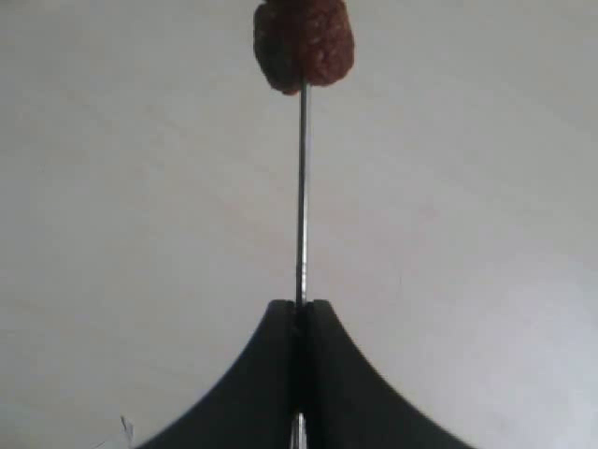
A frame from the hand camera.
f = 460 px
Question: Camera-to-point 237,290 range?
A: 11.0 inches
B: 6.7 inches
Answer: A: 11.0 inches

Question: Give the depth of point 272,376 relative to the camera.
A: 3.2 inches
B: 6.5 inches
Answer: A: 3.2 inches

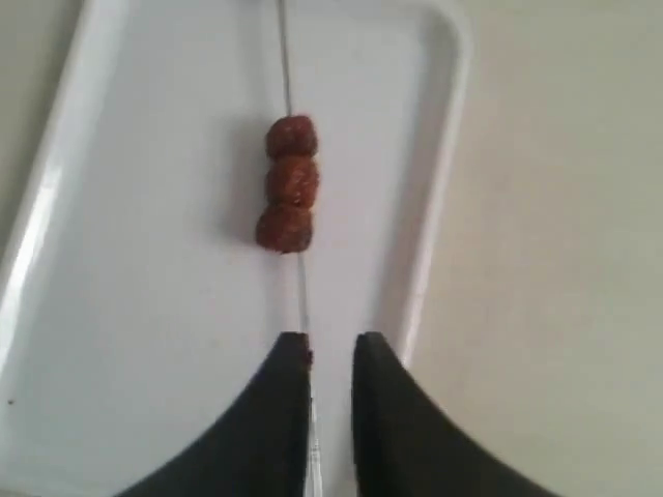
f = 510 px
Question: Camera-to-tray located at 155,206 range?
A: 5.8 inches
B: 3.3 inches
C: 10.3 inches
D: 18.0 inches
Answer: C: 10.3 inches

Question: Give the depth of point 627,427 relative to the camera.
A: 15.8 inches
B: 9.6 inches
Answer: B: 9.6 inches

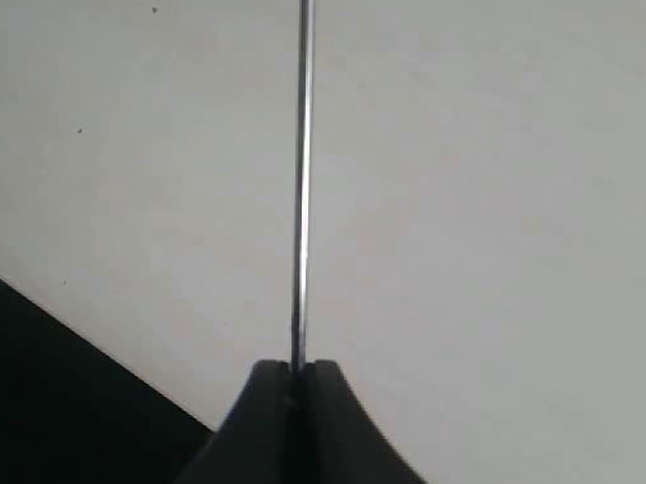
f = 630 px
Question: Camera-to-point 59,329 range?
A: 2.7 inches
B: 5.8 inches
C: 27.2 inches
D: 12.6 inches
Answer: D: 12.6 inches

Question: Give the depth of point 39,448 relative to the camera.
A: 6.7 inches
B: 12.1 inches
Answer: B: 12.1 inches

